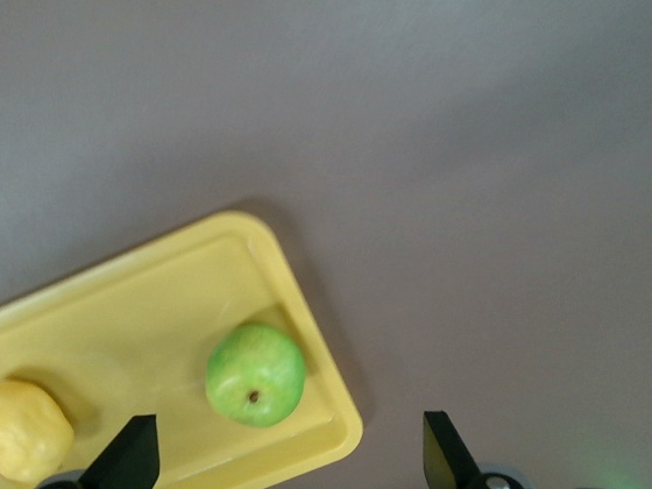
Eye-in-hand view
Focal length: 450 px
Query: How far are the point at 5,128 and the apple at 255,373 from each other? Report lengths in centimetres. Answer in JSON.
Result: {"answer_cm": 25.9}
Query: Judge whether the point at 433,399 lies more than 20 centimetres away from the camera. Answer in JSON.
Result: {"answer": true}
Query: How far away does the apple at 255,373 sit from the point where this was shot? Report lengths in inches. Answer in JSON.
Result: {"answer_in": 13.3}
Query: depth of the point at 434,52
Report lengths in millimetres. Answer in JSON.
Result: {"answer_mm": 340}
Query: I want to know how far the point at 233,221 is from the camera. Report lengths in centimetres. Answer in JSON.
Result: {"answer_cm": 33.7}
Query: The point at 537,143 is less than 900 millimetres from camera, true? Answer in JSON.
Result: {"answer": true}
